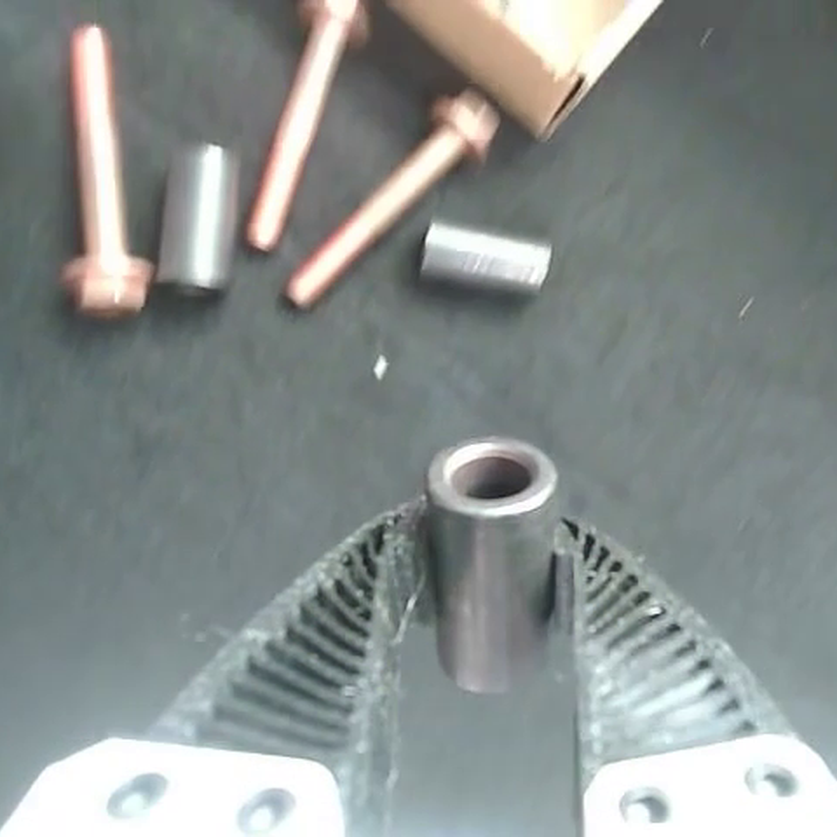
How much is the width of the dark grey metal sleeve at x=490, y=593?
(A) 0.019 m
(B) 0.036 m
(A) 0.019 m
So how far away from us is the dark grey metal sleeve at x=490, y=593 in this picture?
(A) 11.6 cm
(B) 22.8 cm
(A) 11.6 cm
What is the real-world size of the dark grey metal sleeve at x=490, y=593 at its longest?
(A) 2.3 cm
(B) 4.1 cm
(B) 4.1 cm
